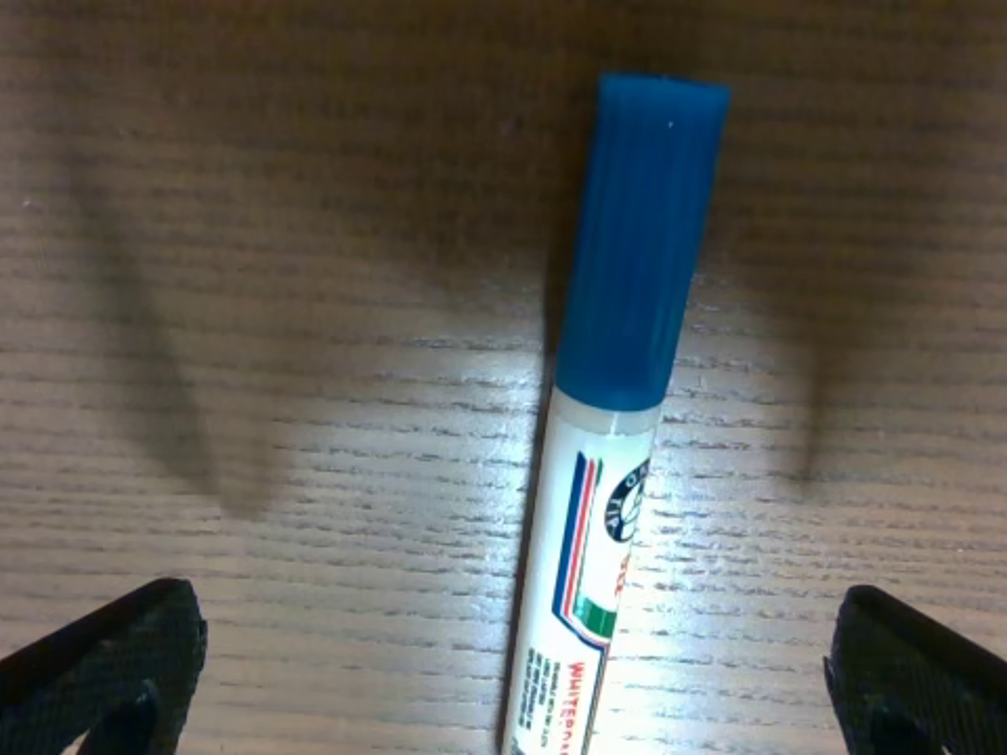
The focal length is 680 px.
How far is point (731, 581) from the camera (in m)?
0.12
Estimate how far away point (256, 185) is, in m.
0.09
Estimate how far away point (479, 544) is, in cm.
11.4
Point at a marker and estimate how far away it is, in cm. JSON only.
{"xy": [661, 114], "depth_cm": 7.4}
